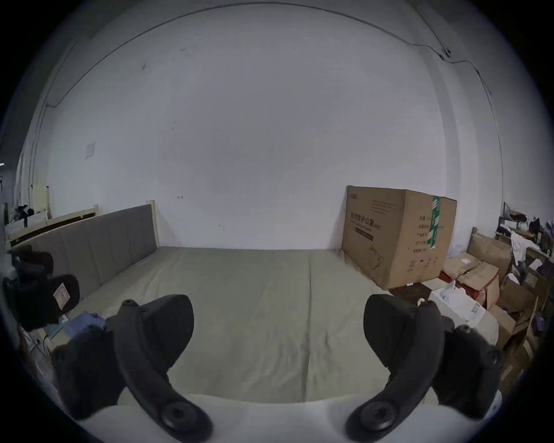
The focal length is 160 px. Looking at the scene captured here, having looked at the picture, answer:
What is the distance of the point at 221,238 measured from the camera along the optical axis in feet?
3.832

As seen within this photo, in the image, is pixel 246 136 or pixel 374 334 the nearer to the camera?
pixel 374 334

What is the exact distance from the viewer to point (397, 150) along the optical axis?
1.041m

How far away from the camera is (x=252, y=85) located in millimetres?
925

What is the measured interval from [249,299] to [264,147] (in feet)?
3.060

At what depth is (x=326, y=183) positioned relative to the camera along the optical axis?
112.2 cm

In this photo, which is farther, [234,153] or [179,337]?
[234,153]

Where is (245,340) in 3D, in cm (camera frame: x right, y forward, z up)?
(-9.7, 41.6, -36.7)

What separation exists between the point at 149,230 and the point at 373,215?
1518 mm

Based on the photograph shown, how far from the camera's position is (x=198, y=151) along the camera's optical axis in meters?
1.022

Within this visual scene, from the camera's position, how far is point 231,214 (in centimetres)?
113.5

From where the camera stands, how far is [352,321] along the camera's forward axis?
0.486 metres

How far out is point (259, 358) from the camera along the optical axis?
35.2cm

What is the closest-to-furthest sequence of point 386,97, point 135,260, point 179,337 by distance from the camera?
point 179,337 → point 135,260 → point 386,97

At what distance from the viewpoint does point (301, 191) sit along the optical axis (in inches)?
44.39

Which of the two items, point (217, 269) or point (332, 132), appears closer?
point (217, 269)

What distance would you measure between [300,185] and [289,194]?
0.102 meters

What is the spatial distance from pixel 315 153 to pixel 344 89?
636 mm

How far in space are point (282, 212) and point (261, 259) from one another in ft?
1.182

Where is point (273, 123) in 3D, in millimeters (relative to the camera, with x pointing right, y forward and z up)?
(-21, 1008, 683)

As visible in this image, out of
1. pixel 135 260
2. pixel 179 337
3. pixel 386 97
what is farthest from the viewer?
pixel 386 97

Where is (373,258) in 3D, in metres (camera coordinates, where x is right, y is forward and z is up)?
(0.532, 0.789, -0.202)

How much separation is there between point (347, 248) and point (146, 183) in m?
1.660
